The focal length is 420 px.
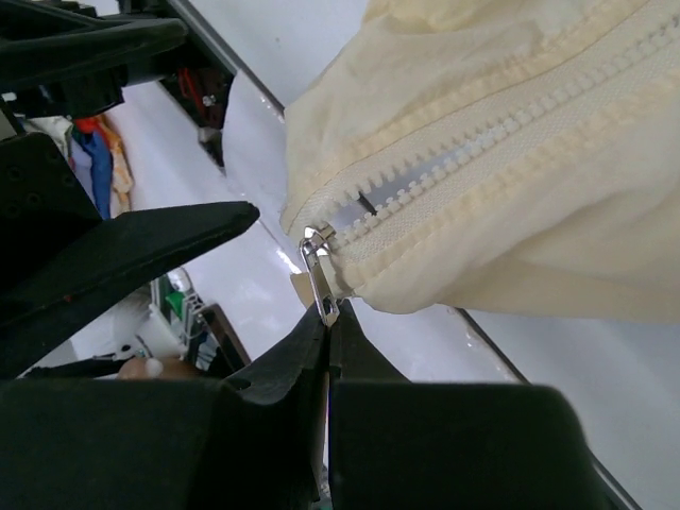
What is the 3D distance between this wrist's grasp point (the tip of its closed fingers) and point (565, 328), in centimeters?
18.2

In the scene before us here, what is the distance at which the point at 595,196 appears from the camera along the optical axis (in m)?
0.131

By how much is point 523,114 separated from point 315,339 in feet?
0.307

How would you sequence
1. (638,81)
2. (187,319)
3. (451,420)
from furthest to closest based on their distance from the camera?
(187,319) > (638,81) > (451,420)

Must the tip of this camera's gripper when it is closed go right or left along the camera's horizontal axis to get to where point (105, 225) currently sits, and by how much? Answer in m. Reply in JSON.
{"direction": "left", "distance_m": 0.083}

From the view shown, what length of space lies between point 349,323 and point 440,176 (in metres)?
0.054

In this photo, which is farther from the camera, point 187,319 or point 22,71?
point 187,319

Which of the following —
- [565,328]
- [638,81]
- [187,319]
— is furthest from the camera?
[187,319]

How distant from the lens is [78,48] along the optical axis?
0.098m

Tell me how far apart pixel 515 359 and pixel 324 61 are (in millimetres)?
256

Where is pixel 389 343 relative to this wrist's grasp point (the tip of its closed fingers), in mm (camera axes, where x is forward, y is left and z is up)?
(248, -44, -68)

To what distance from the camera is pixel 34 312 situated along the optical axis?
119 millimetres

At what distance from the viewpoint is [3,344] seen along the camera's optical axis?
4.73 inches

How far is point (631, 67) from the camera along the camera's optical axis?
12.5cm

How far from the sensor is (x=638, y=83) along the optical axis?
12.4 centimetres

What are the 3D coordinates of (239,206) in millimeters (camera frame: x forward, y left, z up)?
(136, 36, 15)

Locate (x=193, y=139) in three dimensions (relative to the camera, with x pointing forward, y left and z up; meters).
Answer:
(0.496, 0.186, 0.134)

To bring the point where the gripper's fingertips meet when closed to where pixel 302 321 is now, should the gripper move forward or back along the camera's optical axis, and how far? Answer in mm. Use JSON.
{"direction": "back", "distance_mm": 32}

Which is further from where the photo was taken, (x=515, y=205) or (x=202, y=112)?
(x=202, y=112)

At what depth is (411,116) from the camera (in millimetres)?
135

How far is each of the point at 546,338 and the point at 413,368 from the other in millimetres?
145

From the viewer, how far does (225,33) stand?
0.365 meters

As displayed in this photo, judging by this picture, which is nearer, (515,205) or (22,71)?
(22,71)

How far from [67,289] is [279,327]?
462 mm

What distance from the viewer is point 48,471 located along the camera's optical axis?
0.097 ft

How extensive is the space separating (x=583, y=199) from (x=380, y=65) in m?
0.081

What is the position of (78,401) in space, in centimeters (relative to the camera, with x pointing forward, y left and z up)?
(3.3, 2.1, -1.2)
